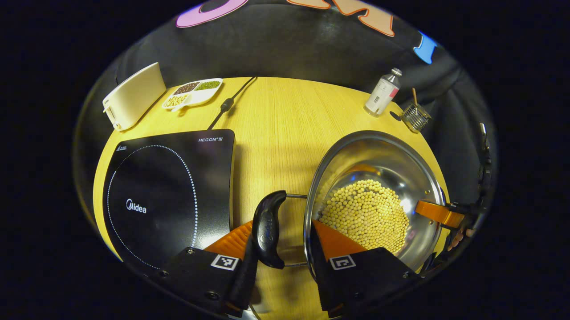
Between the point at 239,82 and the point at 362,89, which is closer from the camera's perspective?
the point at 239,82

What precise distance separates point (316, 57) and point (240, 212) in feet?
1.54

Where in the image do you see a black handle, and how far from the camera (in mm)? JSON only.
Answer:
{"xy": [267, 229], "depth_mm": 102}

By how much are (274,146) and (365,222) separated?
0.644 ft

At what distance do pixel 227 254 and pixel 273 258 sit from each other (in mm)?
37

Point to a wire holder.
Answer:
(415, 116)

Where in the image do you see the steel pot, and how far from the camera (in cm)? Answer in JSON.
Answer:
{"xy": [378, 146], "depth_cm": 16.6}

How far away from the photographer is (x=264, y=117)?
0.865 feet

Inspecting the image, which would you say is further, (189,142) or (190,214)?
(189,142)

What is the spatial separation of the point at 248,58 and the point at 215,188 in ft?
1.39

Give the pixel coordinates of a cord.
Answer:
(231,100)

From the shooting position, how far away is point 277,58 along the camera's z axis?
1.026 ft

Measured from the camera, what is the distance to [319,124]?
271 millimetres

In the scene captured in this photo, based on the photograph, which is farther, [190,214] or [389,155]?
[389,155]

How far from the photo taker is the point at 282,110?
0.28 meters

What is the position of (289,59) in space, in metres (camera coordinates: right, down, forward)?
(0.013, -0.345, 0.316)

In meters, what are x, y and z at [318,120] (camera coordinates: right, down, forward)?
(0.069, -0.097, 0.277)

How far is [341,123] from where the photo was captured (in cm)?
28.3

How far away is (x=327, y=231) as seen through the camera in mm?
110

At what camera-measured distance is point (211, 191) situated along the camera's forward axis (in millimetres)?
127

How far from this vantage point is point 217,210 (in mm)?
118

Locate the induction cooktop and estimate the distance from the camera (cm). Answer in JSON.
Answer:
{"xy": [169, 191], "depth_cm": 11.6}

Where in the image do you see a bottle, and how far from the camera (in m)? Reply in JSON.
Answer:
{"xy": [383, 93], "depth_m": 0.258}
